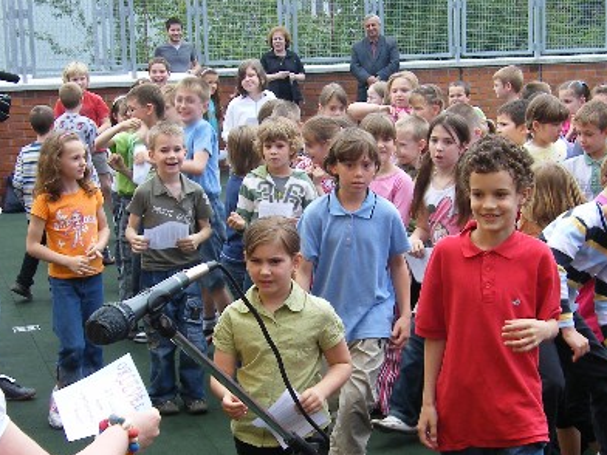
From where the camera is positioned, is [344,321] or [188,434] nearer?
[344,321]

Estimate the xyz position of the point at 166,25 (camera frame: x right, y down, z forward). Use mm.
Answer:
(-1831, -2708, 17083)

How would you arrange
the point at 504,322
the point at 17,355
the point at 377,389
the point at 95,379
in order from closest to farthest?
1. the point at 95,379
2. the point at 504,322
3. the point at 377,389
4. the point at 17,355

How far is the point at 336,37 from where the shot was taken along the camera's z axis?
59.6ft

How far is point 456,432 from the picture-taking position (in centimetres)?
426

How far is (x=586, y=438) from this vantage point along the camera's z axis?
6072 millimetres

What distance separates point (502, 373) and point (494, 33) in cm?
1508

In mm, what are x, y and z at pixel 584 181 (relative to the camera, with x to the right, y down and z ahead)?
(1668, -272, 7405)

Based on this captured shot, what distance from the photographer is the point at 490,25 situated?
61.4 feet

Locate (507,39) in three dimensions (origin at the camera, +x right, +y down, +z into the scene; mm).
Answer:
(3042, -2811, 18746)

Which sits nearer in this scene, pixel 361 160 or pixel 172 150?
pixel 361 160

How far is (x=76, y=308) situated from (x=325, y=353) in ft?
9.45

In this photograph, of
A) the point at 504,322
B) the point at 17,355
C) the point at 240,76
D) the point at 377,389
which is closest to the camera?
the point at 504,322

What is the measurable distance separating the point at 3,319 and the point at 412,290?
157 inches

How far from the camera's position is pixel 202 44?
17603 mm

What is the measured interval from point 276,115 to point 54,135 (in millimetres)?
2045

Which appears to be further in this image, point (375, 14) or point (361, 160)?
point (375, 14)

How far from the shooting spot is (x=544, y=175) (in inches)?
227

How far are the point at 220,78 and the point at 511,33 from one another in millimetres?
4510

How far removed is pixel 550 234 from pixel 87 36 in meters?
12.4

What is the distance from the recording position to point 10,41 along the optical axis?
1640 centimetres

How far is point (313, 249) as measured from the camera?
5837mm

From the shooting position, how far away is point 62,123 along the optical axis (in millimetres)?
10552
